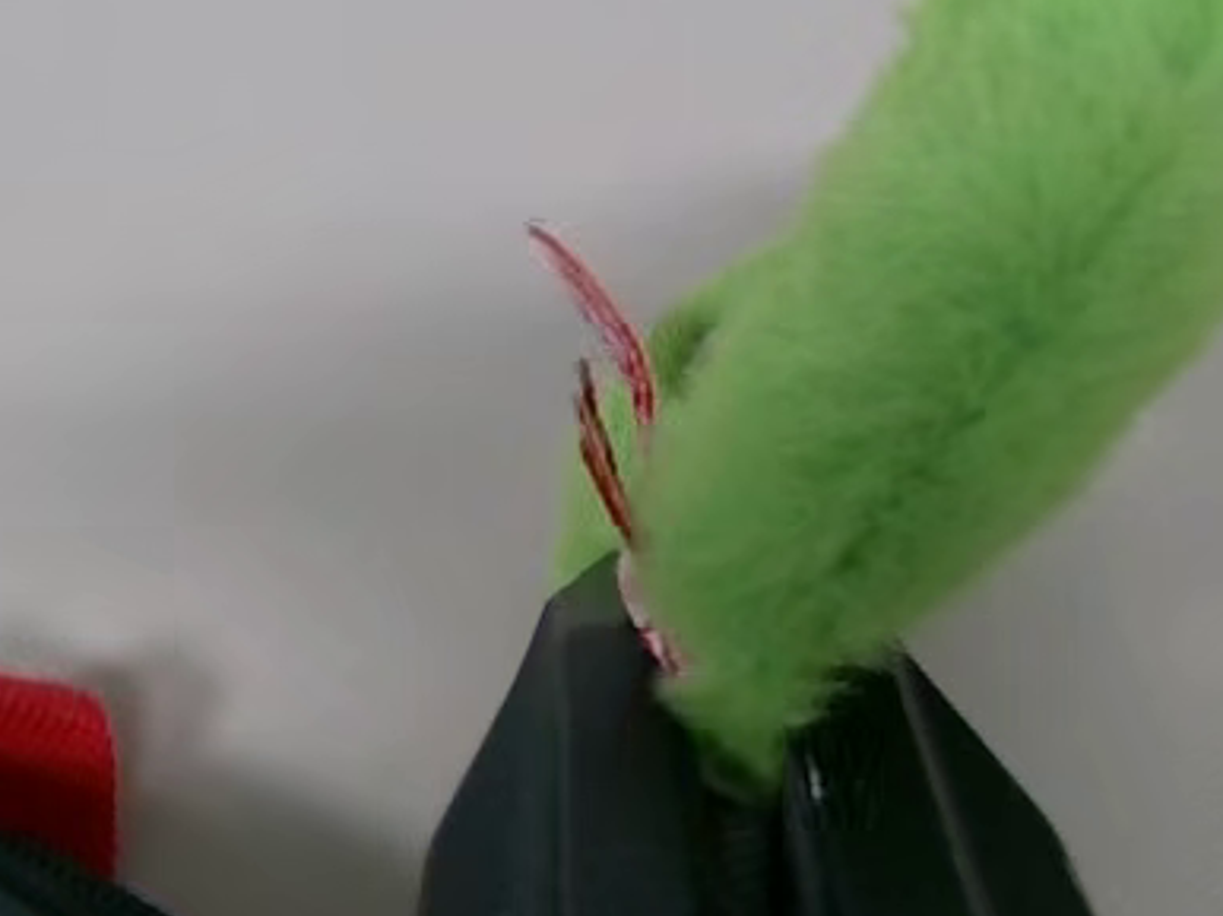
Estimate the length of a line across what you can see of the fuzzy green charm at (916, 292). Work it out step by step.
Actual size ≈ 2.0 cm
Opposite edges: (805, 204), (1108, 445)
Apparent size = √((1108 - 805)² + (445 - 204)²) = 387 px
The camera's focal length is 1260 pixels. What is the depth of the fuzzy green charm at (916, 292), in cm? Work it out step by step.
Depth = focal length × actual size / apparent size = 1260 × 2.0 / 387 = 6.5 cm
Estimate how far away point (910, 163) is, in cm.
6.3
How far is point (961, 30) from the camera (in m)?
0.07
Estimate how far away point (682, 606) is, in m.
0.07
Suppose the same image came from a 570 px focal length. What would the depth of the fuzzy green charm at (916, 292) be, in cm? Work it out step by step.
Depth = focal length × actual size / apparent size = 570 × 2.0 / 387 = 2.9 cm
